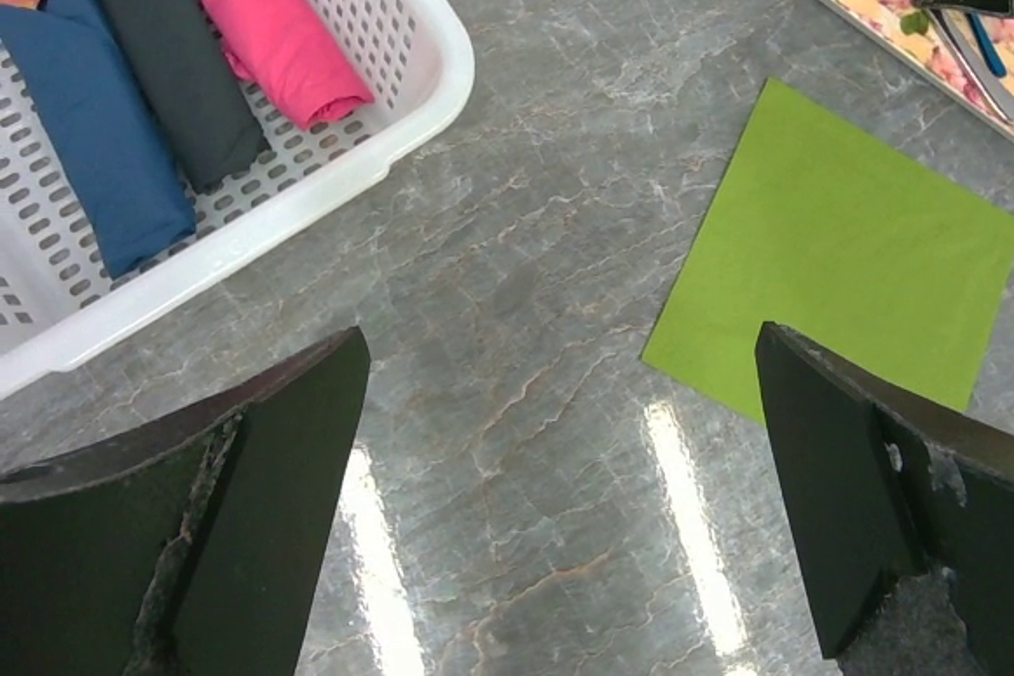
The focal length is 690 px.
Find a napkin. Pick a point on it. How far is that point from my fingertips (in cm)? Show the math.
Where the fingertips would meet: pixel (560, 344), depth ≈ 14.9 cm
Napkin: pixel (110, 147), depth ≈ 33.4 cm
Ahead = object depth - fingertip depth = 33.4 - 14.9 = 18.5 cm
Right of the fingertips ≈ -22.4 cm
Down from the fingertips ≈ -7.3 cm
Total distance = √(ahead² + right² + down²) = √(18.5² + (-22.4)² + (-7.3)²) = 30.0 cm
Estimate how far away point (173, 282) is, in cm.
25.7
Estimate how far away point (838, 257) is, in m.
0.424
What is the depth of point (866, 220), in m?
0.432
